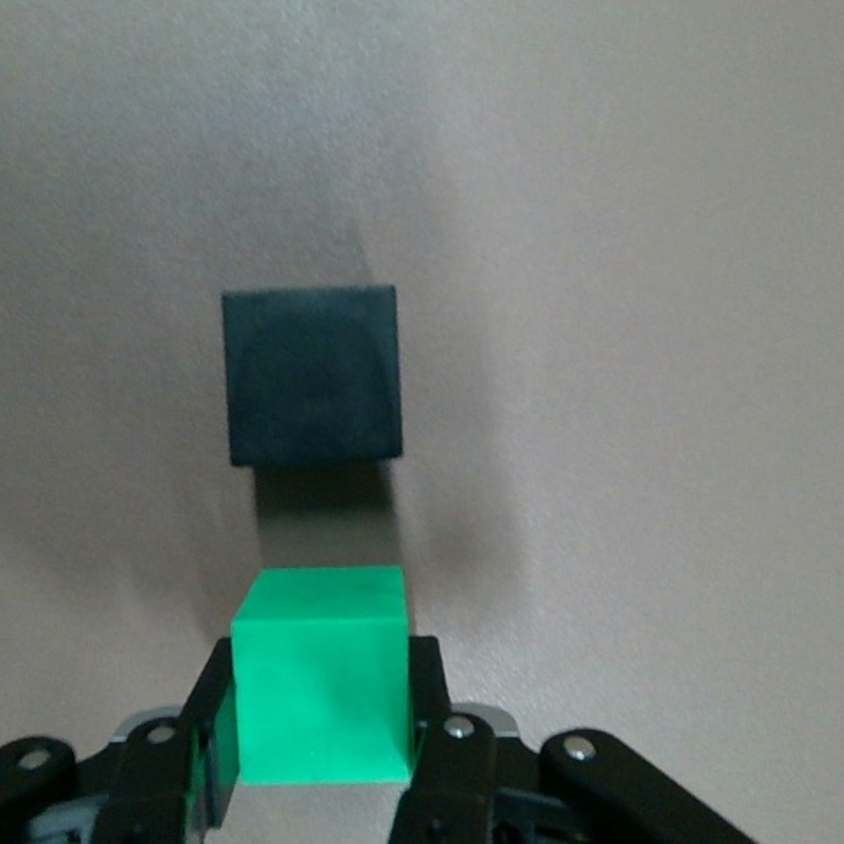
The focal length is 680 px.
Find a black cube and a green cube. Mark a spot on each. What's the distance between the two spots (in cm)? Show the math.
Black cube: pixel (310, 350), depth ≈ 13.6 cm
Green cube: pixel (319, 633), depth ≈ 13.5 cm
Gap across the image ≈ 5.6 cm
Depth gap = 13.6 − 13.5 = 0.1 cm
Distance = √(gap across the image² + depth gap²) = √(5.6² + 0.1²) = 5.6 cm
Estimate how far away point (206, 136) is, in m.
0.170
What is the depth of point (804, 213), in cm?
17.5
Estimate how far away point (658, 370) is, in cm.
17.5
